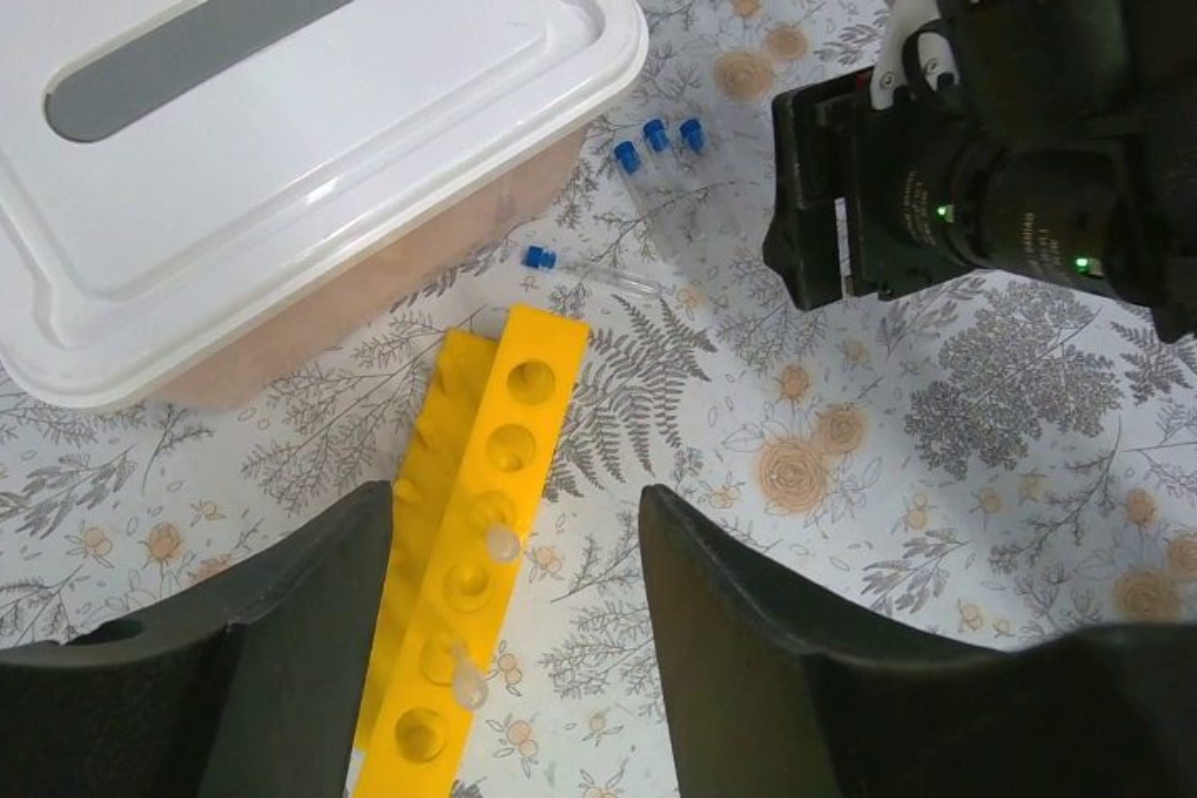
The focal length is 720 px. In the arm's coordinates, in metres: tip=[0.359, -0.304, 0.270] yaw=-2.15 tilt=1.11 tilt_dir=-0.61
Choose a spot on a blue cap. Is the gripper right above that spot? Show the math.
Blue cap: pixel (629, 157)
Where the gripper would land: (500, 533)
Gap right in the image ≈ 0.082 m
Gap up in the image ≈ 0.239 m
Image right, in the arm's axes = (cos(yaw), sin(yaw)) = (cos(-2.15), sin(-2.15)) = (-0.547, -0.837)
Image up, in the arm's axes = (-sin(yaw), cos(yaw)) = (0.837, -0.547)
Move = gap right × image right + gap up × image up = 0.082 × (-0.547, -0.837) + 0.239 × (0.837, -0.547) = (0.155, -0.199) m
Target = tip + move = (0.359, -0.304) + (0.155, -0.199) = (0.514, -0.503) m
Distance to move = √(0.155² + (-0.199)²) = 0.252 m
Lined up (within 0.02 m)? 0.252 ≥ 0.02, so no
